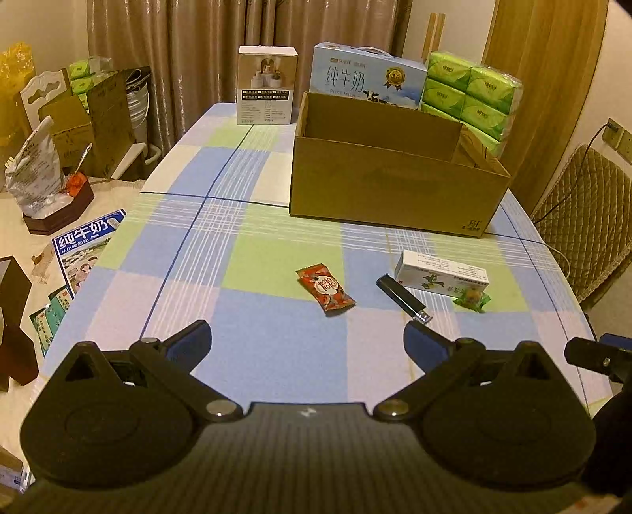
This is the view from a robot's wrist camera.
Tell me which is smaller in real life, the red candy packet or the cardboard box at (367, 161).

red candy packet

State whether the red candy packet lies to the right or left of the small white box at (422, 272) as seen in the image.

left

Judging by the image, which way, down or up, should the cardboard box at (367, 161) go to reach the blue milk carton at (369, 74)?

up

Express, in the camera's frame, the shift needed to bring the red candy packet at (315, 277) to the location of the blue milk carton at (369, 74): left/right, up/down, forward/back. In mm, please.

right: 135, up: 441 and forward: 248

